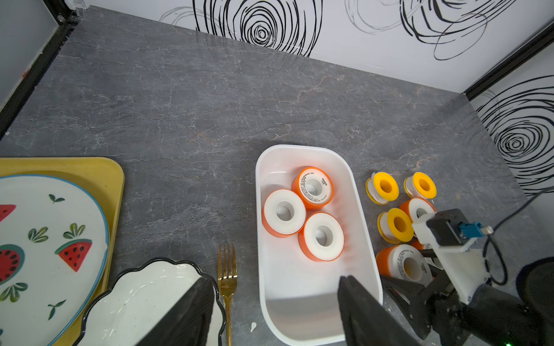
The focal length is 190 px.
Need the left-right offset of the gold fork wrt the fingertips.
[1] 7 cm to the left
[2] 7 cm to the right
1
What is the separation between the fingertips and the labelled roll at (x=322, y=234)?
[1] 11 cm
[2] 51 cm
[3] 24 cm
3
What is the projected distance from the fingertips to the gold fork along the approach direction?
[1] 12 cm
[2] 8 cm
1
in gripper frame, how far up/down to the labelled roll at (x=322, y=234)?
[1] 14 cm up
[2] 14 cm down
2
